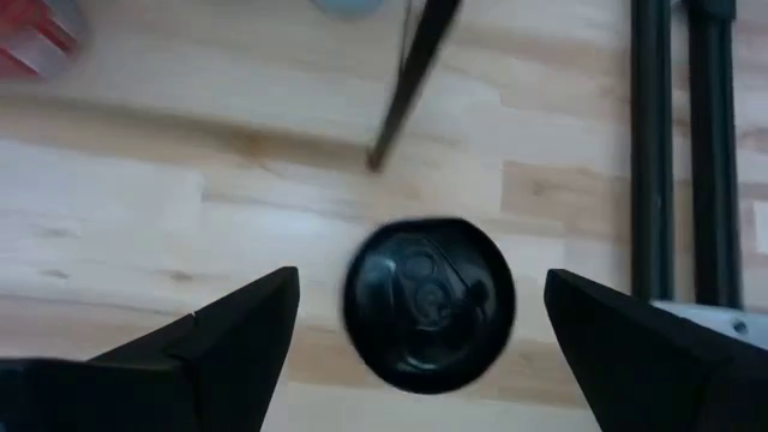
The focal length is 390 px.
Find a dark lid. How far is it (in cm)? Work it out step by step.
Location: (430, 287)
Opposite edges: (429, 220), (429, 393)
Span in the image = 393 - 220 = 173 px
Actual span ≈ 5.1 cm
Depth = focal length · actual span / span in the image = 390 · 5.1 / 173 = 11.5 cm
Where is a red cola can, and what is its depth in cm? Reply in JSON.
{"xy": [41, 23], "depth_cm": 19.7}
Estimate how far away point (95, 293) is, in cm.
24.9
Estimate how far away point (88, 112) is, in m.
0.267
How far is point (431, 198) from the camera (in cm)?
29.3
